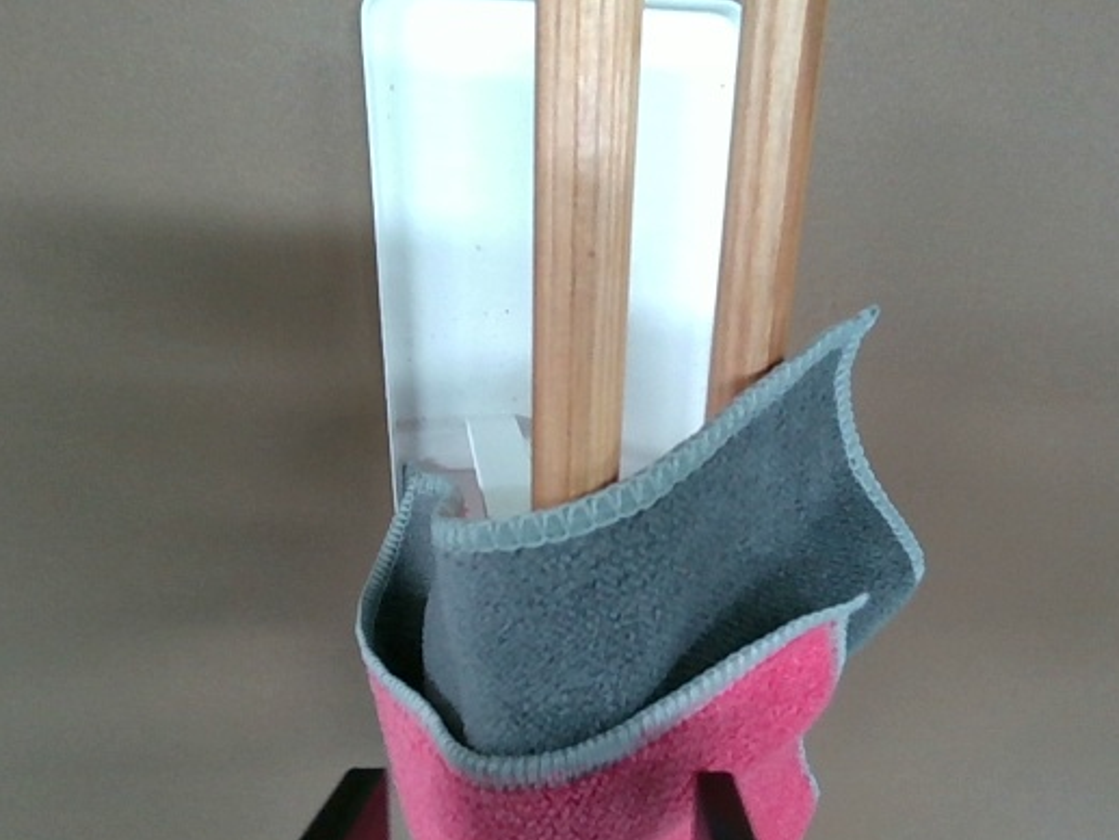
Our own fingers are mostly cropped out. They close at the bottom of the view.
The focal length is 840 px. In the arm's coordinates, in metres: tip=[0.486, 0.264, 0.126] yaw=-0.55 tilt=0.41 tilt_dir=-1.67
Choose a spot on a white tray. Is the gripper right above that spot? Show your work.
White tray: pixel (444, 44)
Spot straight below the gripper: (540, 809)
Offset right in the picture ~ -0.002 m
Offset up in the picture ~ 0.137 m
Picture right, in the arm's axes = (cos(yaw), sin(yaw)) = (cos(-0.55), sin(-0.55)) = (0.853, -0.523)
Picture up, in the arm's axes = (-sin(yaw), cos(yaw)) = (0.523, 0.853)
Move = offset right * picture right + offset up * picture up = -0.002 * (0.853, -0.523) + 0.137 * (0.523, 0.853) = (0.070, 0.118) m
Goal = tip + move = (0.486, 0.264) + (0.070, 0.118) = (0.556, 0.382) m
Distance to move = sqrt(0.070**2 + 0.118**2) = 0.137 m
Lined up (within 0.02 m)? 0.137 >= 0.02, so no
